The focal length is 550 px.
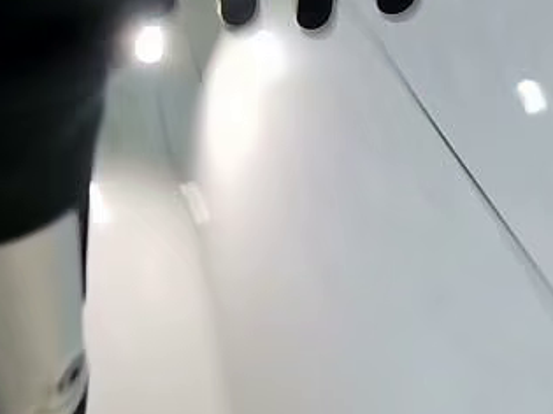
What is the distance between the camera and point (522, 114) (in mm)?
637

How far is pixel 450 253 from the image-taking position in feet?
2.302

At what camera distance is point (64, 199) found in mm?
64

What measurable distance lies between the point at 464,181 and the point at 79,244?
66.9 centimetres

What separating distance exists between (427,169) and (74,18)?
71.9cm

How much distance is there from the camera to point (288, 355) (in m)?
0.889

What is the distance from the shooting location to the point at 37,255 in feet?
0.220

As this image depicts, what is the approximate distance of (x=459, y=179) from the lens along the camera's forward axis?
0.700m

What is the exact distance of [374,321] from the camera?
2.560 ft

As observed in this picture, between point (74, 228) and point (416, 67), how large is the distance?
0.751m

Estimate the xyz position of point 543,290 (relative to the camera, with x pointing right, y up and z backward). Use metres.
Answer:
(0.288, -0.088, -0.615)

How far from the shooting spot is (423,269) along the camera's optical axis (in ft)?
2.401

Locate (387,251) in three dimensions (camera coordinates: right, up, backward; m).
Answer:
(0.153, -0.060, -0.779)

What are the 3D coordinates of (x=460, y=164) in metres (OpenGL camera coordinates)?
(0.233, 0.055, -0.700)

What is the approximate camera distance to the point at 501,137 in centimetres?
66.0

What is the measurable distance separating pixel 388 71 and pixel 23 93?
2.600 feet

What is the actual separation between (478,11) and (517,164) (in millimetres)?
204

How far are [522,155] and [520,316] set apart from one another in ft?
0.592
